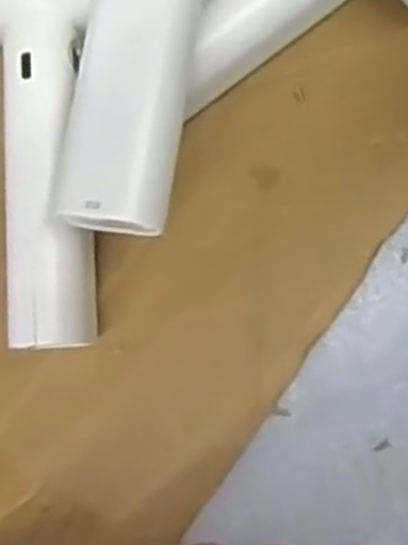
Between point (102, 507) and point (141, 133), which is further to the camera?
point (102, 507)

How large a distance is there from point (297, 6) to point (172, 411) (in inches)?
5.42

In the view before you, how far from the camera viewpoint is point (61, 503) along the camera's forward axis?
27.2 cm

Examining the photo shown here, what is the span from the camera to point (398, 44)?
0.288 metres

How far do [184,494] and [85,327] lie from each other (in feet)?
0.203

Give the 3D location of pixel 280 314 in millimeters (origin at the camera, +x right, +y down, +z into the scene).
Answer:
(25, 13, 266)

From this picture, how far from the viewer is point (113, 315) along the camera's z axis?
0.278 m

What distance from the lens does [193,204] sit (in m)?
0.281

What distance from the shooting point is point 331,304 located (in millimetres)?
267

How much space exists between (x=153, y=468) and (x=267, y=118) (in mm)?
124

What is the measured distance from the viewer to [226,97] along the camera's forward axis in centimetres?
29.0

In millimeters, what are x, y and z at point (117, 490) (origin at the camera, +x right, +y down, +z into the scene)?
(-27, 69, 269)

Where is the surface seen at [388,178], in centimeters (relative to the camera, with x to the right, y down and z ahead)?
(6.3, -3.2, 27.4)

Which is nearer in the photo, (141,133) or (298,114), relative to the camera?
(141,133)

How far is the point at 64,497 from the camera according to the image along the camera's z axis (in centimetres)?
27.2

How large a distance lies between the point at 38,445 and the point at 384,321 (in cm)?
12.1

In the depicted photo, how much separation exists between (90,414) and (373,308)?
100 mm

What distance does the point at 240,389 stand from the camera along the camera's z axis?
26.8 centimetres

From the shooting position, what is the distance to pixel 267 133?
0.935ft

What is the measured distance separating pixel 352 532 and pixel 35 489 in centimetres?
10.4

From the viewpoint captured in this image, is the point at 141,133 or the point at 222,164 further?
the point at 222,164
